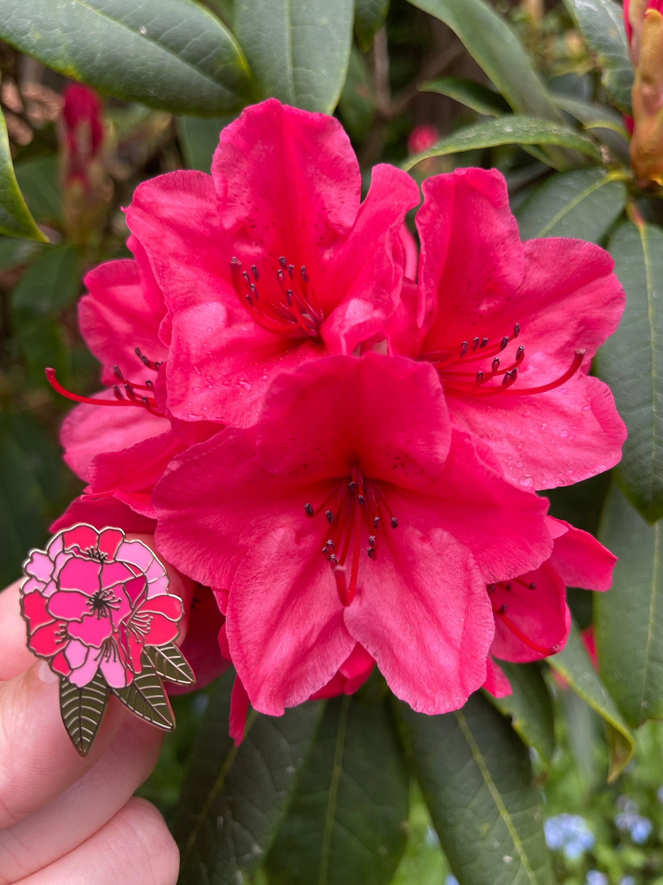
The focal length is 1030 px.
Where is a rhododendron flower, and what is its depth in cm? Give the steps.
Location: (351, 533)
Endpoints: (174, 459), (485, 590)
Size in the image = √((485 − 174)² + (590 − 459)²) = 337 px
Real size ≈ 7.0 cm
Depth = focal length × real size / size in the image = 1030 × 7.0 / 337 = 21.4 cm
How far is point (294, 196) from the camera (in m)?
0.223
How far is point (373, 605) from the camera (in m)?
0.221
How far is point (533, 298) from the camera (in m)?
0.231
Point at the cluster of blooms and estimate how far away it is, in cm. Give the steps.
Location: (346, 414)
Endpoints: (217, 149), (496, 693)
Size in the image = √((496 − 217)² + (693 − 149)²) = 611 px
Real size ≈ 13.0 cm
Depth = focal length × real size / size in the image = 1030 × 13.0 / 611 = 21.9 cm
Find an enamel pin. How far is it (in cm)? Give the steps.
Location: (103, 626)
Endpoints: (73, 527), (141, 718)
Size in the image = √((141 − 73)² + (718 − 527)²) = 203 px
Real size ≈ 4.1 cm
Depth = focal length × real size / size in the image = 1030 × 4.1 / 203 = 20.8 cm
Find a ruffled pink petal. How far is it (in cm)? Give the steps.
Location: (355, 420)
Endpoints: (258, 424), (447, 419)
Size in the image = √((447 − 258)² + (424 − 419)²) = 189 px
Real size ≈ 3.7 cm
Depth = focal length × real size / size in the image = 1030 × 3.7 / 189 = 20.2 cm
